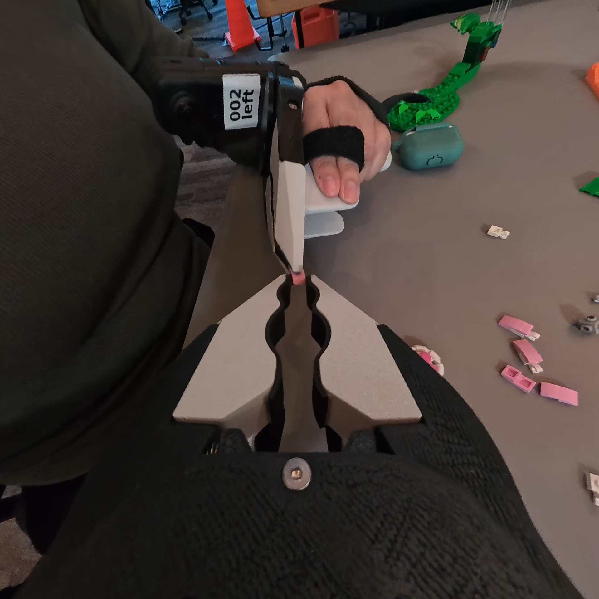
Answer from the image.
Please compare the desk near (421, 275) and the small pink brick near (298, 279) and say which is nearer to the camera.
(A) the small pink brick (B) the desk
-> (A)
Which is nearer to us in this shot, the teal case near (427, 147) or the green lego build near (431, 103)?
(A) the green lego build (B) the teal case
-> (B)
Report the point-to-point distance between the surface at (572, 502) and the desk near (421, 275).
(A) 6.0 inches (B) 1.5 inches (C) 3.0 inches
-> (A)
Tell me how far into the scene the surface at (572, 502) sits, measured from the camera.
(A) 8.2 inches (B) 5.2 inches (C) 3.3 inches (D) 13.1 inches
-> (B)
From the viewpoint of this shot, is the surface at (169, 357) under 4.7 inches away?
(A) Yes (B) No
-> (B)
